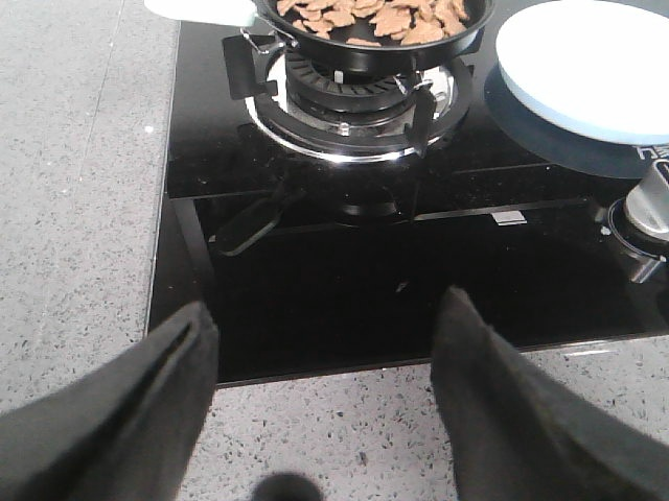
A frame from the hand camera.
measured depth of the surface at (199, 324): 4.0 inches
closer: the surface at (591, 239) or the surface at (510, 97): the surface at (591, 239)
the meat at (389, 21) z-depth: 14.1 inches
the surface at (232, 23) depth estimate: 12.2 inches
